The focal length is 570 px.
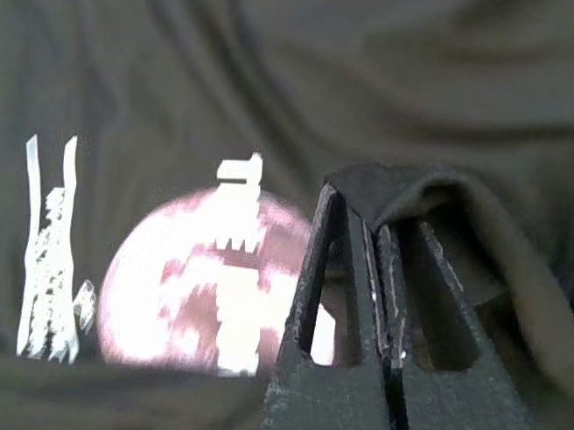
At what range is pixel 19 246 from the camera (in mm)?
280

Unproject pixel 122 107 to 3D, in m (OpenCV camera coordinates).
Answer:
(-0.071, -0.046, 0.246)

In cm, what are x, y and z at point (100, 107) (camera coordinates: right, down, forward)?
(-8.3, -4.8, 25.4)

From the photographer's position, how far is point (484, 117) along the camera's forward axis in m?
0.201

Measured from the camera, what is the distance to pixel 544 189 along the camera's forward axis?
198 millimetres

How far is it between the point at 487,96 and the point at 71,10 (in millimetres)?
196

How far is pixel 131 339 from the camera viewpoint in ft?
0.890

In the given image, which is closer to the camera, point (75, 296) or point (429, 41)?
point (429, 41)

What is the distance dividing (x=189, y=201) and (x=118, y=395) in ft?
0.328

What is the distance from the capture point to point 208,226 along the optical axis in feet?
0.814

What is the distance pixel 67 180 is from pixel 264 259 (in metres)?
0.100

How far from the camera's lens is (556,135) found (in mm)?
195

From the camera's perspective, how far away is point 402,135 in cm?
20.5

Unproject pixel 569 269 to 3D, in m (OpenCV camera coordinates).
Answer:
(0.100, 0.019, 0.195)

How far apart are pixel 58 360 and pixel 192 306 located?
0.077 m

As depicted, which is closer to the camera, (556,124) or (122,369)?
(556,124)

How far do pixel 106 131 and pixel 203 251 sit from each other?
2.64 inches

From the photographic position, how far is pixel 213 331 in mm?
253

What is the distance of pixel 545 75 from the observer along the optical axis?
0.649ft

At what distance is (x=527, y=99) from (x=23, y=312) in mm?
244

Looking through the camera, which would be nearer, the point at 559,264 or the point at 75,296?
the point at 559,264
